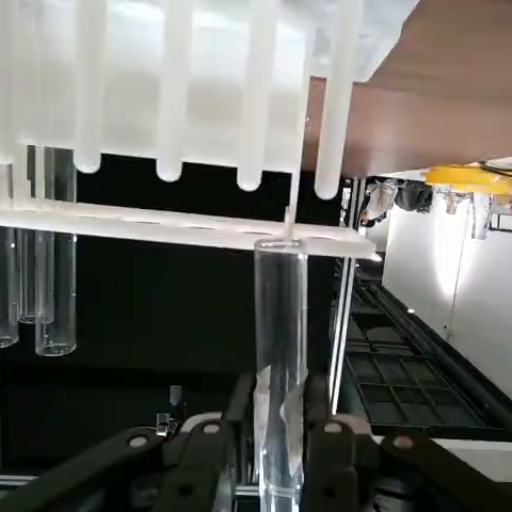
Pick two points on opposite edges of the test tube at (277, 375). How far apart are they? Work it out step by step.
Physical size ~ 1.6 cm
Edge pixels: (257, 375), (305, 375)
Apparent size = 305 - 257 = 48 px
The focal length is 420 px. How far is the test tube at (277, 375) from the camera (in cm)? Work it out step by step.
Depth = focal length * physical size / apparent size = 420 * 1.6 / 48 = 14.0 cm
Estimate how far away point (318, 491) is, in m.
0.08
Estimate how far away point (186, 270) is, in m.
1.39
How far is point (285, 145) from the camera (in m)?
0.18
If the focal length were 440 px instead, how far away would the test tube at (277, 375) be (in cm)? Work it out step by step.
Depth = focal length * physical size / apparent size = 440 * 1.6 / 48 = 14.7 cm
